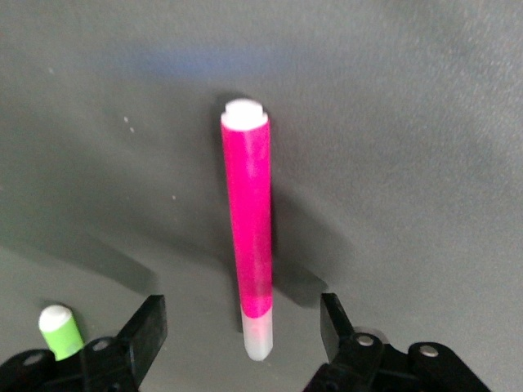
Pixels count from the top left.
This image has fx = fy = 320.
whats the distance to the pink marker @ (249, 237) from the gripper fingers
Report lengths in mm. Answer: 70mm.
